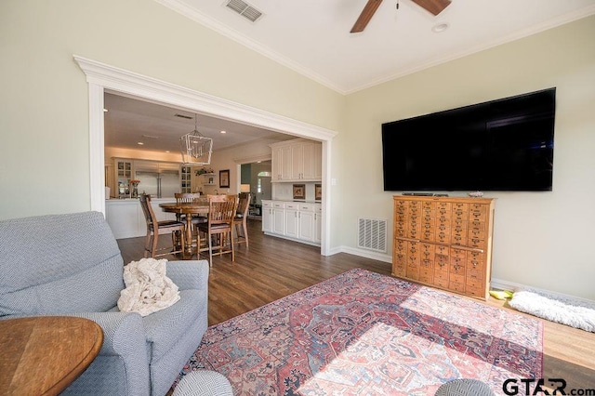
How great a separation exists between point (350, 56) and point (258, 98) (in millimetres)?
1391

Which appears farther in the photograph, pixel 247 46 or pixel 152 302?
pixel 247 46

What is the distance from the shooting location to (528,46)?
2748 millimetres

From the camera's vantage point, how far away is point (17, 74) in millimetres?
1706

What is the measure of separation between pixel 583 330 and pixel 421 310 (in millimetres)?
1265

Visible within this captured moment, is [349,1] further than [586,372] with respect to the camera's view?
Yes

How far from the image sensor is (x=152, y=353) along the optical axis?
48.3 inches

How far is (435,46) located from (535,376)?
3.46 m

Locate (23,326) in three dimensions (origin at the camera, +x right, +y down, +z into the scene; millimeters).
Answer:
(-977, 459, 859)

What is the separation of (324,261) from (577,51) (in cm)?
384

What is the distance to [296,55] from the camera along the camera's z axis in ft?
10.9

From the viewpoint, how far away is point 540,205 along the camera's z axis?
8.86 ft

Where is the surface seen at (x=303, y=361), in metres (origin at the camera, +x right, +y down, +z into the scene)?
(0.04, 1.14, 1.68)

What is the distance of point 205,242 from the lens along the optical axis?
198 inches

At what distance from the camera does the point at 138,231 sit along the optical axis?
5.86 meters

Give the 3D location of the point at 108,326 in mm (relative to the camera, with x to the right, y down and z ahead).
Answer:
(-778, 529, 990)

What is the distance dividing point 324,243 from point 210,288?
7.09 feet

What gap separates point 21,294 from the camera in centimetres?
115

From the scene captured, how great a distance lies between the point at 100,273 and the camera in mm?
1536

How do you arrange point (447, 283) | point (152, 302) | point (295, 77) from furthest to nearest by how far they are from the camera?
1. point (295, 77)
2. point (447, 283)
3. point (152, 302)

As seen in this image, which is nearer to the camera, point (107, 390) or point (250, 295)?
point (107, 390)

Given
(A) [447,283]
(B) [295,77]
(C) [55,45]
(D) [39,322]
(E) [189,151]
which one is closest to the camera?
(D) [39,322]

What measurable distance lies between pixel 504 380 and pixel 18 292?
2738 mm
